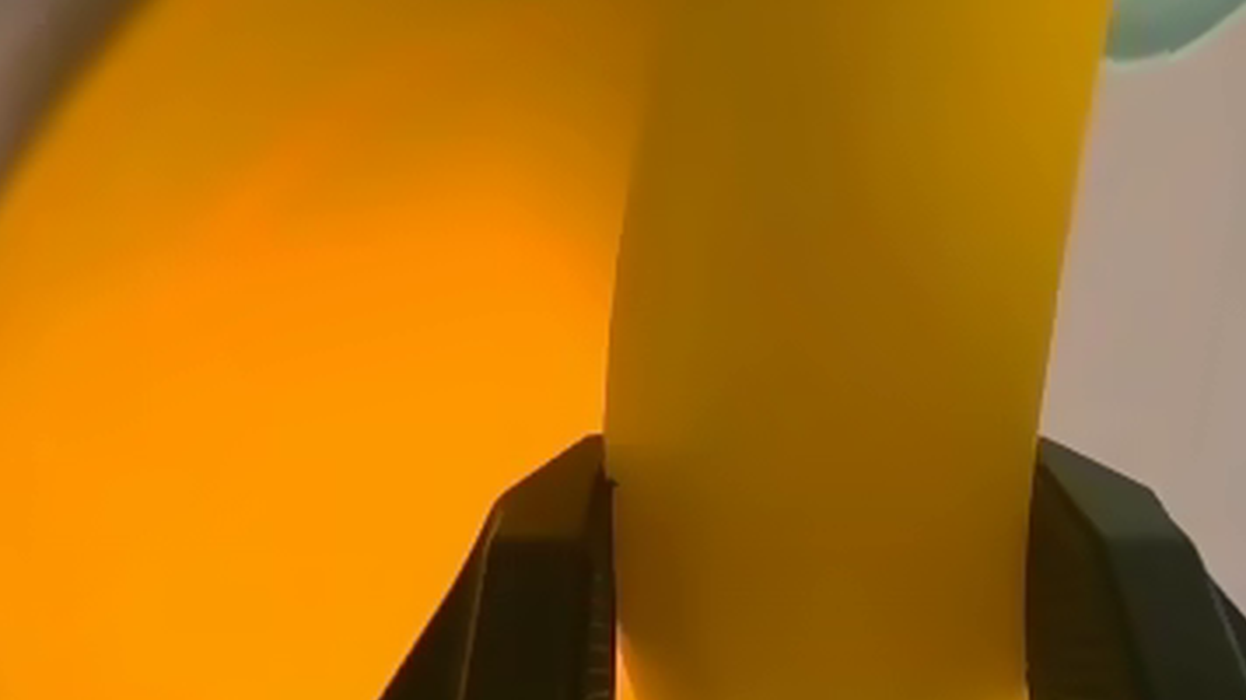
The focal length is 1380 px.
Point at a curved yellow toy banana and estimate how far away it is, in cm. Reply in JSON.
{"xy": [855, 173], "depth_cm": 10.2}
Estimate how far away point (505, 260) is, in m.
0.206
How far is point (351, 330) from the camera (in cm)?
19.1
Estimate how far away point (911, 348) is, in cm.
10.4
